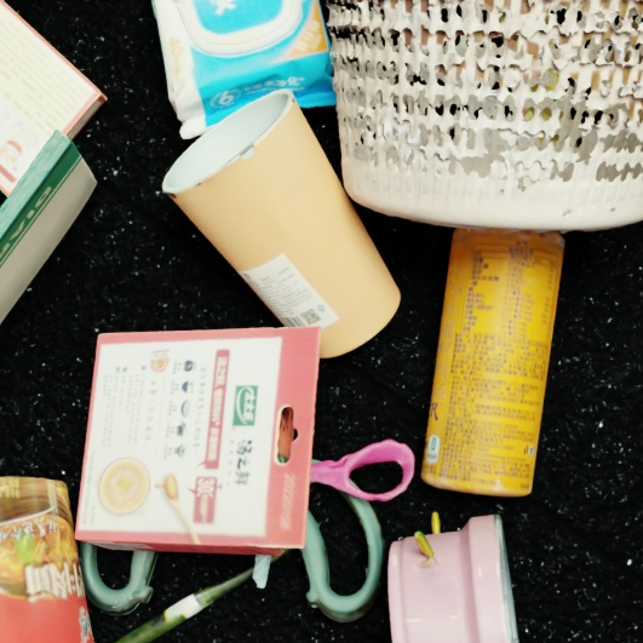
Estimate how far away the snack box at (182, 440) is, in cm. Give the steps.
Endpoints: (85, 440), (314, 440)
Real size ≈ 11.8 cm
Apparent size = 314 − 85 = 229 px
Focal length ≈ 1110 px
Distance = focal length × real size / apparent size = 1110 × 11.8 / 229 = 57.2 cm
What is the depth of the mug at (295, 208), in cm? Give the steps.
Endpoints: (216, 123), (344, 355)
Real size ≈ 13.6 cm
Apparent size = √((344 − 216)² + (355 − 123)²) = 265 px
Distance = focal length × real size / apparent size = 1110 × 13.6 / 265 = 57.0 cm
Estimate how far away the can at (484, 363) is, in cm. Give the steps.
Endpoints: (510, 231), (474, 494)
Real size ≈ 14.0 cm
Apparent size = √((510 − 474)² + (494 − 231)²) = 265 px
Distance = focal length × real size / apparent size = 1110 × 14.0 / 265 = 58.6 cm
